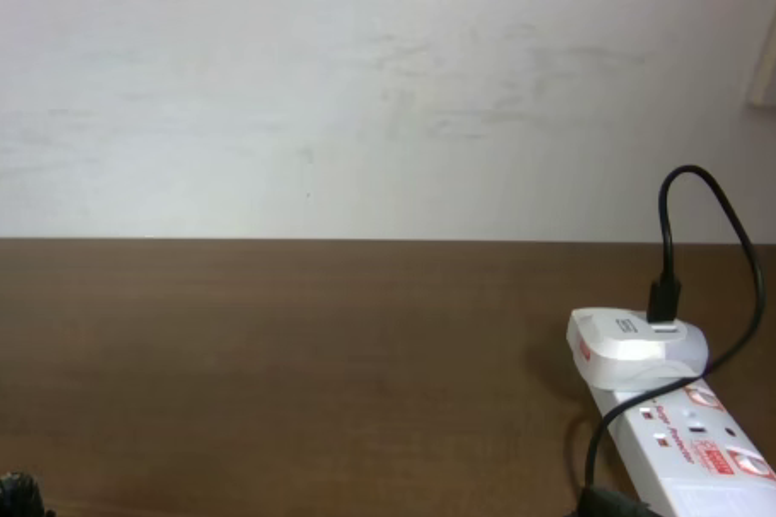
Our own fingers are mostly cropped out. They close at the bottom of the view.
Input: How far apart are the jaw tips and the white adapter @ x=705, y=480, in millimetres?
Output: Around 272 mm
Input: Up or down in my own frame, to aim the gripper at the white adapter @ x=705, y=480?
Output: Down
